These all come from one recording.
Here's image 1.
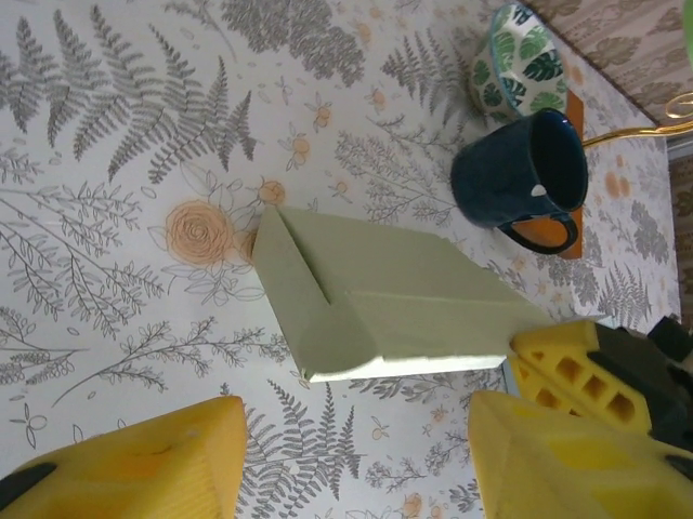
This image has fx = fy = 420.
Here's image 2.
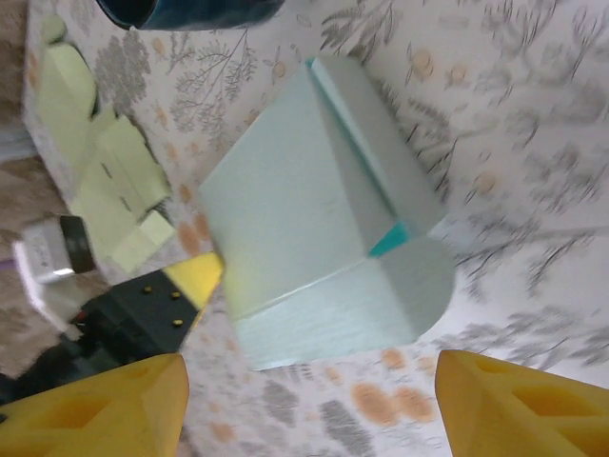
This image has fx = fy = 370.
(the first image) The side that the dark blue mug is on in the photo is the right.
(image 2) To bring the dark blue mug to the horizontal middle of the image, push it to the right.
